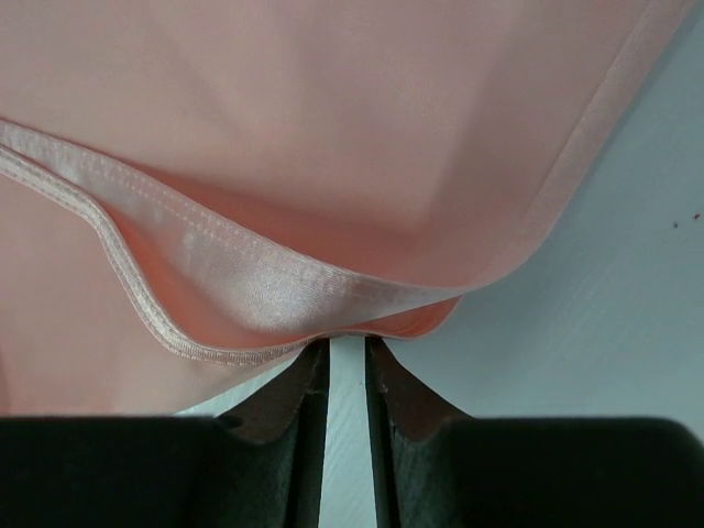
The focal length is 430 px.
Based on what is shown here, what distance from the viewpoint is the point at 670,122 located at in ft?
0.353

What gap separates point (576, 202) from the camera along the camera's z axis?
0.120m

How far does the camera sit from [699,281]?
0.409 feet

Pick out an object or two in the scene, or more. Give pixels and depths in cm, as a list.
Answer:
- napkin [331, 132]: 12.2 cm

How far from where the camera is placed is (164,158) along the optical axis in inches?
5.34

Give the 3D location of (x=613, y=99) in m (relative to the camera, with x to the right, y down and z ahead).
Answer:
(0.066, -0.042, 0.107)

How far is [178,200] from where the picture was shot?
0.458 ft

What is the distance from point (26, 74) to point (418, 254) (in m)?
0.131

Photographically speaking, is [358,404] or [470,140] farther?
[358,404]

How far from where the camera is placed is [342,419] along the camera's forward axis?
0.169 m

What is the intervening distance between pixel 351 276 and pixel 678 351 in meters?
0.107

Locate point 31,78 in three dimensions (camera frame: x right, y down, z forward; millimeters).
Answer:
(-97, -57, 130)

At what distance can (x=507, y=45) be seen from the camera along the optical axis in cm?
10.5

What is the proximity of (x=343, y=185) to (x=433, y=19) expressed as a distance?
49 millimetres

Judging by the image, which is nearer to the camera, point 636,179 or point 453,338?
point 636,179

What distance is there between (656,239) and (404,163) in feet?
0.246

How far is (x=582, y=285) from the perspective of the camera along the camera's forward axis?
13.1cm

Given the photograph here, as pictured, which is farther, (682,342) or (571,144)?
(682,342)
